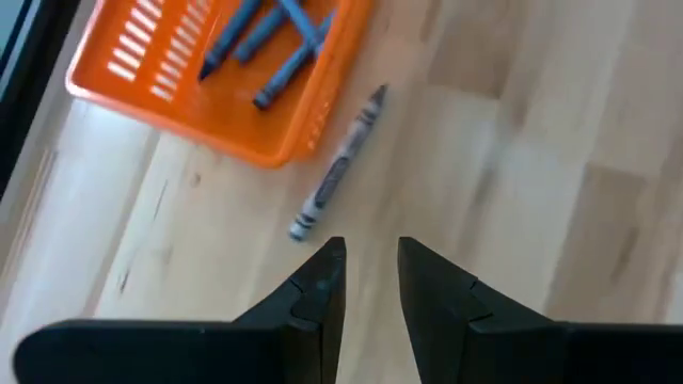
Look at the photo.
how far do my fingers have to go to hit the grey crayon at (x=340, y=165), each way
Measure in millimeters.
12 to the left, 9 up and 73 forward

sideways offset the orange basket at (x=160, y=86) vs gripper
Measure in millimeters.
110 to the left

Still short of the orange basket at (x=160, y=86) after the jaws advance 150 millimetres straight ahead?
No.

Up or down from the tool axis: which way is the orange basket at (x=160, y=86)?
up

